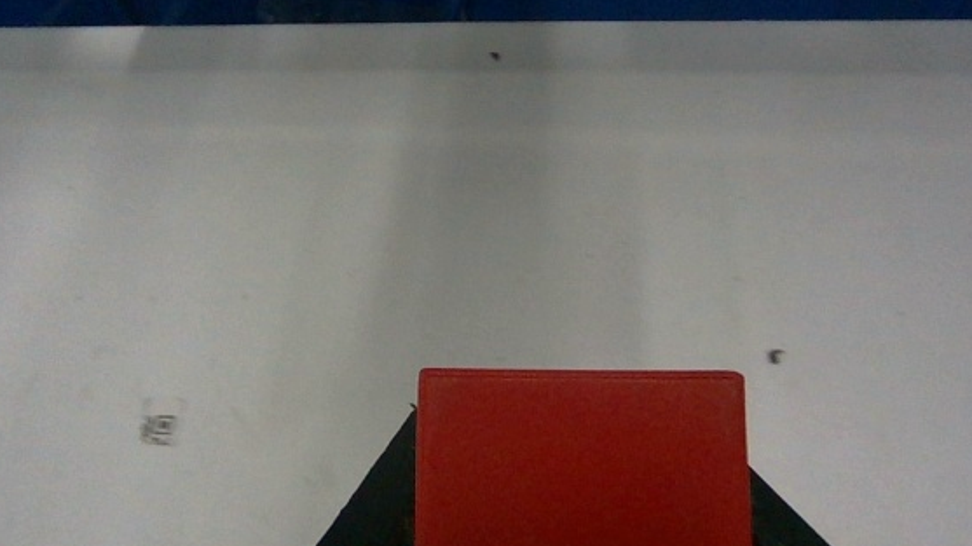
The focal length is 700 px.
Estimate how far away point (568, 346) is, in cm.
28.3
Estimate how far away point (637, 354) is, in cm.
27.9
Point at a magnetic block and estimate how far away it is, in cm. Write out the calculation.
Location: (581, 522)
Edge pixels: (416, 526), (749, 526)
Apparent size = 749 - 416 = 333 px
Physical size ≈ 3.4 cm
Distance from the camera = focal length × physical size / apparent size = 700 × 3.4 / 333 = 7.1 cm
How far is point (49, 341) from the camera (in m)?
0.307
